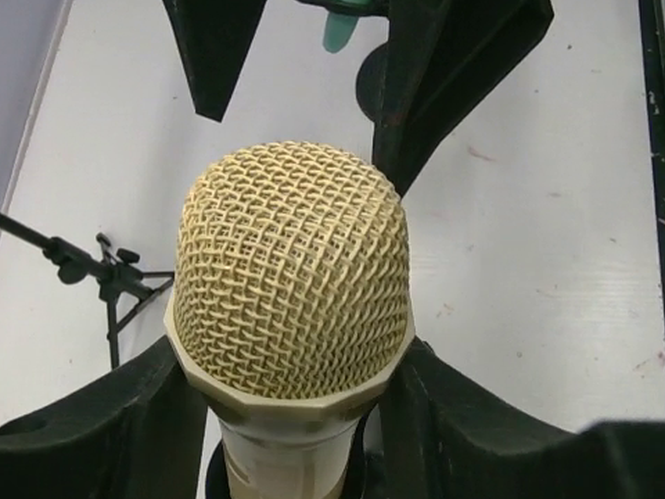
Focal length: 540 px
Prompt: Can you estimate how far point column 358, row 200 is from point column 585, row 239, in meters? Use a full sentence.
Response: The real-world distance between point column 585, row 239 and point column 358, row 200 is approximately 0.455 meters.

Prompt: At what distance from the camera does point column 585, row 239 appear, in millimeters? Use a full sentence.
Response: Point column 585, row 239 appears at a camera distance of 498 millimeters.

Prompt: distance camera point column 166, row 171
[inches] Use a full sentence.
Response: From the viewpoint of this photo, point column 166, row 171 is 24.3 inches away.

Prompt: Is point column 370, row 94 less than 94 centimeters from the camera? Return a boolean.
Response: true

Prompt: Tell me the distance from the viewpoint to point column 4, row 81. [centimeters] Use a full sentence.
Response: Point column 4, row 81 sits 66.6 centimeters from the camera.

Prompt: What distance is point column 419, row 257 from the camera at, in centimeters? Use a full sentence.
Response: The camera is separated from point column 419, row 257 by 52.4 centimeters.

